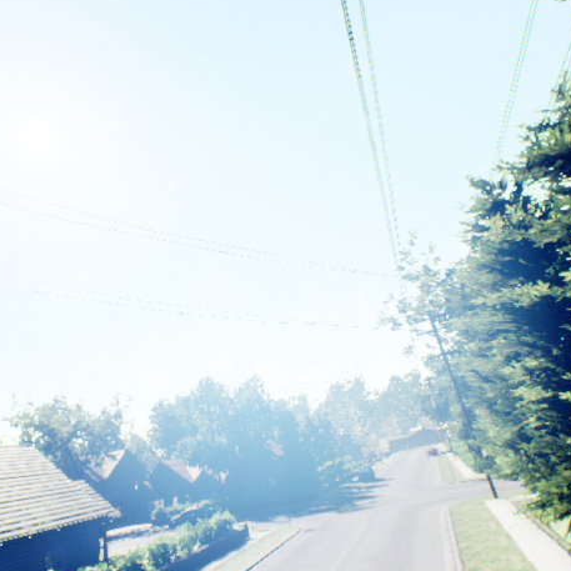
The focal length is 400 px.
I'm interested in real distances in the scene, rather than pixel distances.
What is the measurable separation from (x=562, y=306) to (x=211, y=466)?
41.8m

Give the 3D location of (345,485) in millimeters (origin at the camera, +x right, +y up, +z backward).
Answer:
(7290, -25336, -48957)

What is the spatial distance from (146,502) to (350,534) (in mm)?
47329

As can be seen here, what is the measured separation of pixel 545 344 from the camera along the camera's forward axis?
11685 mm

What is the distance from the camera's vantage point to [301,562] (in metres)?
16.7

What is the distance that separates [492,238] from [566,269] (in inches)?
86.2

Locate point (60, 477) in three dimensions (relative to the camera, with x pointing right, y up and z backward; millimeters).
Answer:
(-11886, -10177, -19132)

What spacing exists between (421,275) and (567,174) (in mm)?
34026

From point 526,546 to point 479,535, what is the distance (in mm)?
2632

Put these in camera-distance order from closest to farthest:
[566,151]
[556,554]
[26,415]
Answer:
1. [566,151]
2. [556,554]
3. [26,415]

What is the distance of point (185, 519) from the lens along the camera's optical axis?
3740 cm

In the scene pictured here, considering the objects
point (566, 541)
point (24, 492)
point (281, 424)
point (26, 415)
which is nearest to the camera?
point (566, 541)

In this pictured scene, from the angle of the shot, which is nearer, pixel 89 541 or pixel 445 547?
pixel 445 547

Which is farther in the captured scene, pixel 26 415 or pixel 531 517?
pixel 26 415

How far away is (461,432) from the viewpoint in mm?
34141

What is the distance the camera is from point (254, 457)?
4112 cm

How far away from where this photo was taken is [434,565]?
13.6m

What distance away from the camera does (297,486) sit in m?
40.7

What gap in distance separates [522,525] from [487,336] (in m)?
7.76

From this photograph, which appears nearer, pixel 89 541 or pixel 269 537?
pixel 89 541

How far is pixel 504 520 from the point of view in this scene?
1775 centimetres

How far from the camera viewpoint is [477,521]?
60.0 ft

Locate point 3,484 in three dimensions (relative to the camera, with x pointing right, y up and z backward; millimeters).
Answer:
(-12934, -9107, -16324)
